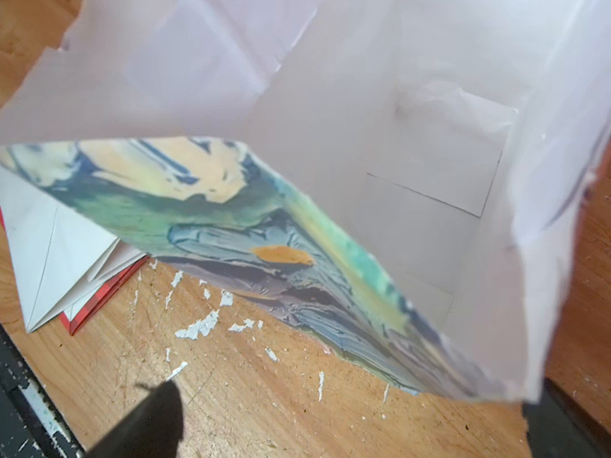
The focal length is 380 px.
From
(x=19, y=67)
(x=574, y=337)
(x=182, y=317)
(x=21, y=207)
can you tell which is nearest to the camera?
(x=574, y=337)

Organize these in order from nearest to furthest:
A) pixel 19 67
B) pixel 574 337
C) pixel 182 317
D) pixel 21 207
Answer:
1. pixel 574 337
2. pixel 182 317
3. pixel 21 207
4. pixel 19 67

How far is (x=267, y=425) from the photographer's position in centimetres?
30.9

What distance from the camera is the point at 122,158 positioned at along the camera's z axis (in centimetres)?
8.9

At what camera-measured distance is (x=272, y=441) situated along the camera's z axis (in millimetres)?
304

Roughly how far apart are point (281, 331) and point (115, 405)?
141mm

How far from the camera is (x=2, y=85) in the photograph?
1.633 ft

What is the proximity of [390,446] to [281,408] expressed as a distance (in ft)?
0.280

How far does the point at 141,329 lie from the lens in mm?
357

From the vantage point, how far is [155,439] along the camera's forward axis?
93 millimetres

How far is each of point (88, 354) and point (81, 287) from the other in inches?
2.08

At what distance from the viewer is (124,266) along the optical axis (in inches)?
14.48

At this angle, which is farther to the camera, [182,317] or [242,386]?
[182,317]

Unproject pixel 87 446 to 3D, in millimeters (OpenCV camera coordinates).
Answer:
(-164, 154, 335)

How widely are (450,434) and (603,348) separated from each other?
132 mm

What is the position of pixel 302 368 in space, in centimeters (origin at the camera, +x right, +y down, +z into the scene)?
(0.0, 10.1, 31.5)

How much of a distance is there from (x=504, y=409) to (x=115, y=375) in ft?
1.013

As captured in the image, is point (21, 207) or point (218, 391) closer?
point (218, 391)

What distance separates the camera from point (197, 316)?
34.9 cm

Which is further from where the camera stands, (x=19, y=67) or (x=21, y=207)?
(x=19, y=67)

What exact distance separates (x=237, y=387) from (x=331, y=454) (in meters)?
0.086

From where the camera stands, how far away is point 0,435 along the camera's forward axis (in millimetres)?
357

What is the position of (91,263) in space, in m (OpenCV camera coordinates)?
(-0.177, 0.025, 0.351)
